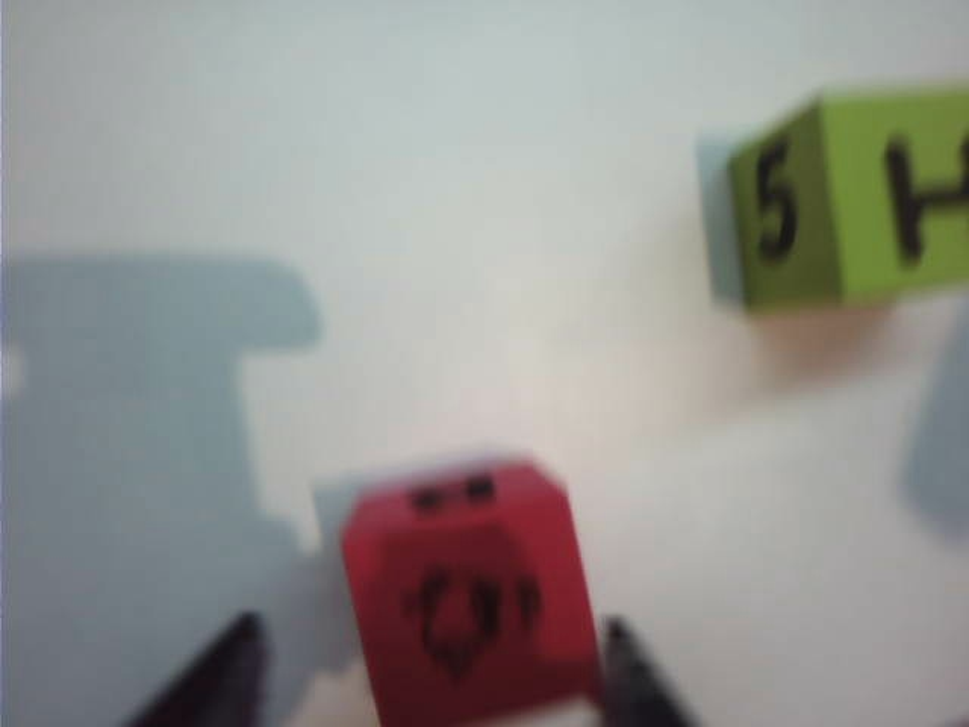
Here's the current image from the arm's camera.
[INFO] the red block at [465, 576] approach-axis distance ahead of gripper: 4.2 centimeters
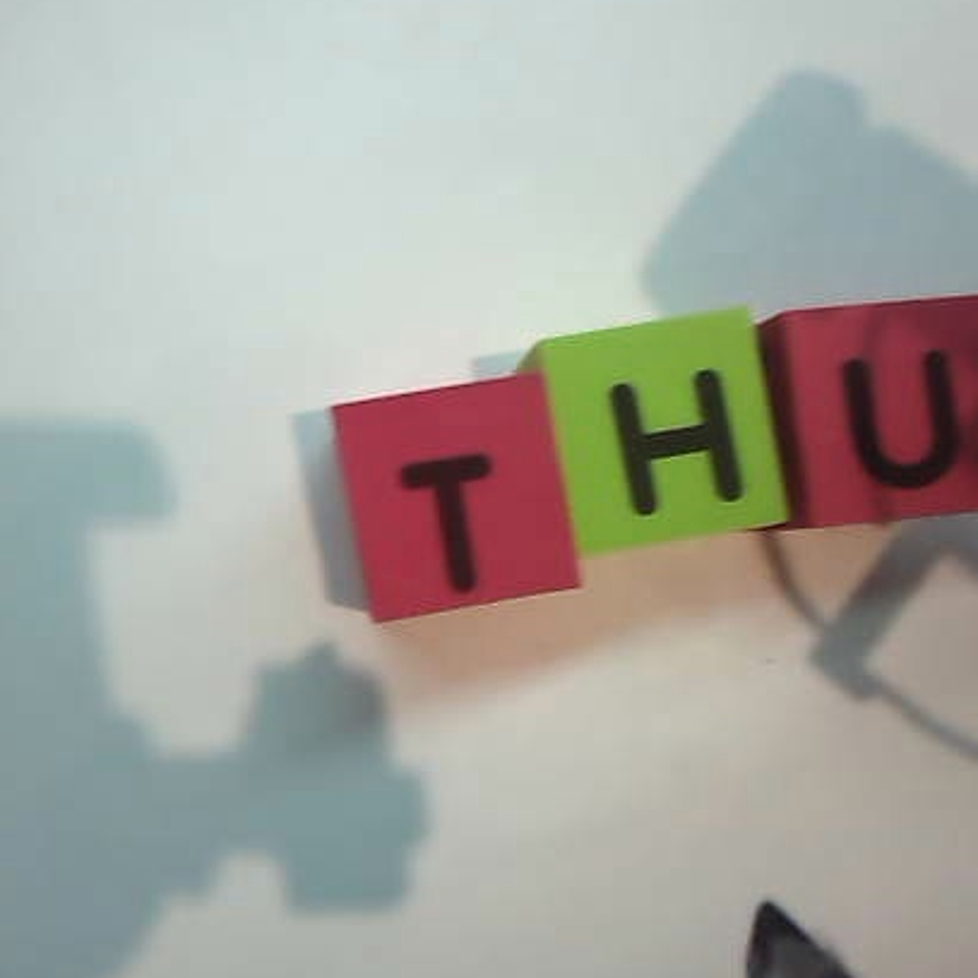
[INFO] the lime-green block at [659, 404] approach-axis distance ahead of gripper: 16.5 centimeters
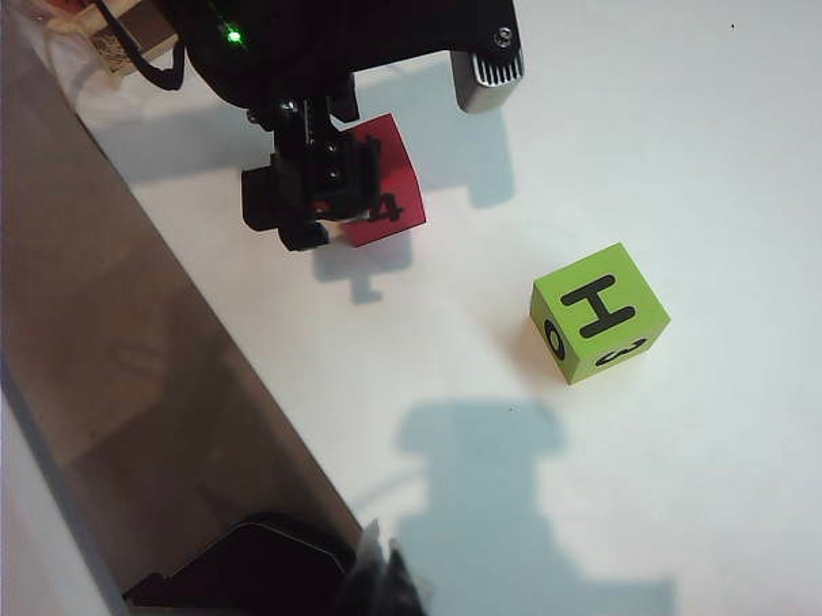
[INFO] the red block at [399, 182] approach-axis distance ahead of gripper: 28.5 centimeters
